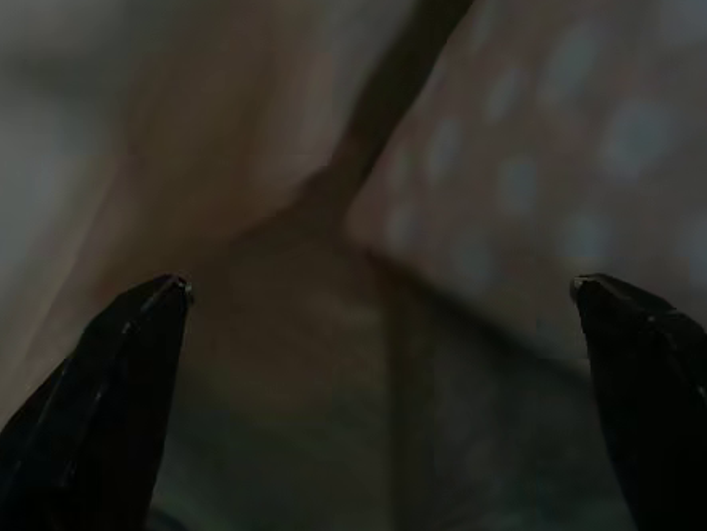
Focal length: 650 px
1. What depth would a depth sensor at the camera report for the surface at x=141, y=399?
~89 mm
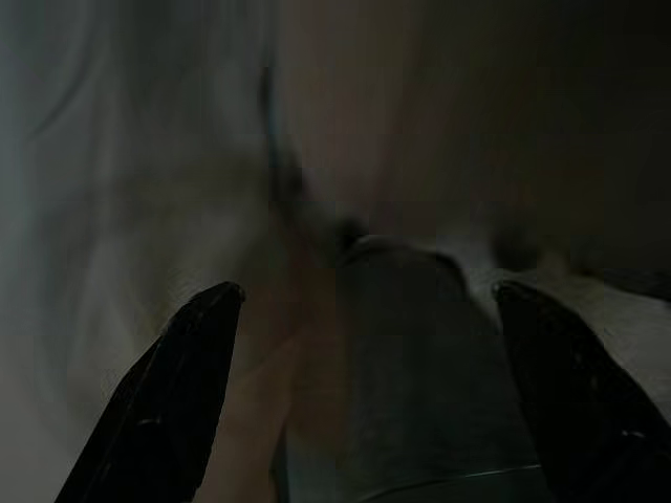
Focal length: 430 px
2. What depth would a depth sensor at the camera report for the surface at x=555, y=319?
~86 mm
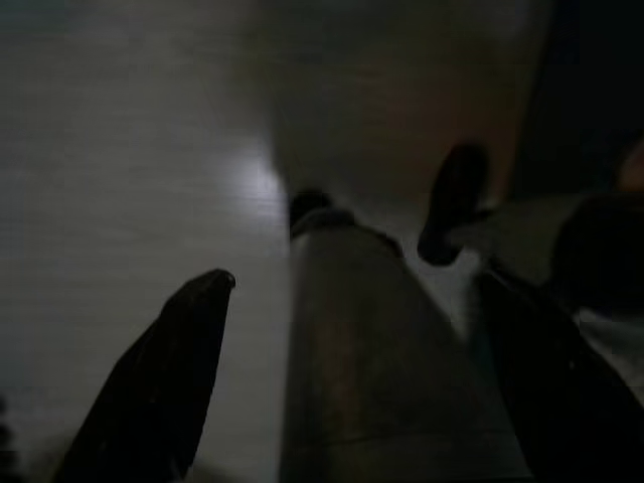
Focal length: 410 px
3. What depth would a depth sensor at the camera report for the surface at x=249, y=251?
~575 mm
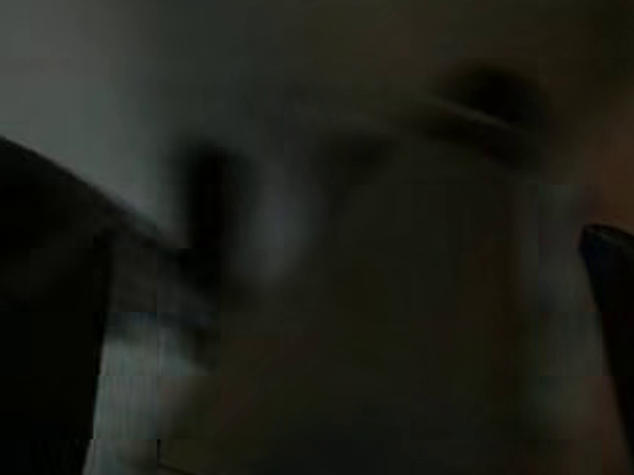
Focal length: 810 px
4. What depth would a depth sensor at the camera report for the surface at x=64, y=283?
~95 mm
